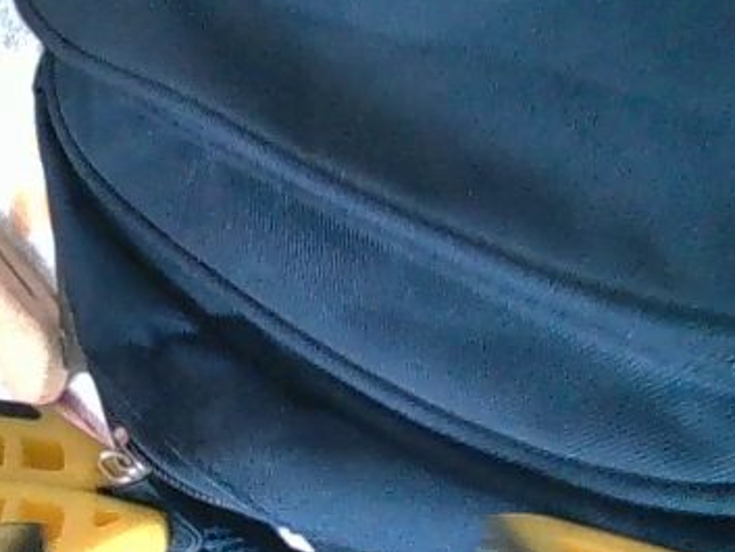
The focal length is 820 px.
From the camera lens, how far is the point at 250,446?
0.561 ft

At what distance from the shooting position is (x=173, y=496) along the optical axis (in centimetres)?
18.8

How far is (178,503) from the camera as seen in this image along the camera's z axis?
188mm

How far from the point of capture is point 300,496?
0.166m

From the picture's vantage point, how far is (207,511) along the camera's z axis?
18.9 centimetres

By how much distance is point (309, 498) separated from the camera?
165 mm

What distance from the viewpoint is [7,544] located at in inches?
3.18

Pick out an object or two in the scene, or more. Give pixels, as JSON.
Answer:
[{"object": "bag", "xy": [457, 163]}]
